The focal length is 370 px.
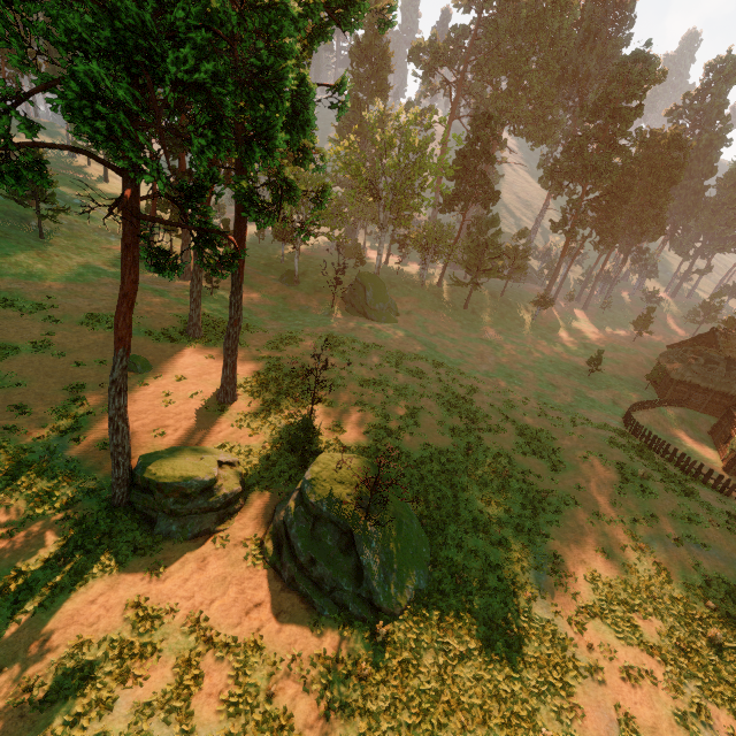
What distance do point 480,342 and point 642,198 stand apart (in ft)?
141

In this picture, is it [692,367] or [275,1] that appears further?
[692,367]

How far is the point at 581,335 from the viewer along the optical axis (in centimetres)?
5912

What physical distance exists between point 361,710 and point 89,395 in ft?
72.0

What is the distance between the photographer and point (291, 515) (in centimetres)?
1630

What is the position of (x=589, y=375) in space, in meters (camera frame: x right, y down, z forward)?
(27.16, 0.92, 45.16)

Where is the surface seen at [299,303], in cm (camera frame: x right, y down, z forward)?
(-891, -846, 4794)

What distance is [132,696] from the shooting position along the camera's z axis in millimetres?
11164

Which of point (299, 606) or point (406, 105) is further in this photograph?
point (406, 105)

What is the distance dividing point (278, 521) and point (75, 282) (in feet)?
104

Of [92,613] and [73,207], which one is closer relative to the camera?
[92,613]

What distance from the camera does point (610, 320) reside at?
70750 millimetres

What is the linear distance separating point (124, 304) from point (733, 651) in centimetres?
2959

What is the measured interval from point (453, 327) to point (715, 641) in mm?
39992

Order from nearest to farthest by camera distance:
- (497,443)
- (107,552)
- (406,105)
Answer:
1. (107,552)
2. (497,443)
3. (406,105)

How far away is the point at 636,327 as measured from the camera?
61.5 meters

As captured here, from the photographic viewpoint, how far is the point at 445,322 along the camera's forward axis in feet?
173

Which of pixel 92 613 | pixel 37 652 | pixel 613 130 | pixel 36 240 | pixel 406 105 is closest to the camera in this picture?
pixel 37 652

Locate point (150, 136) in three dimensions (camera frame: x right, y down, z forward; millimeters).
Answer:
(-19302, -20524, 32594)

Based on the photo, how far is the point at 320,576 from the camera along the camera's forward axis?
1524 centimetres

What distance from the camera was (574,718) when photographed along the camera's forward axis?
13250 mm

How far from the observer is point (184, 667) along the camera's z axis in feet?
39.8

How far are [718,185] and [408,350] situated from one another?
7920 cm
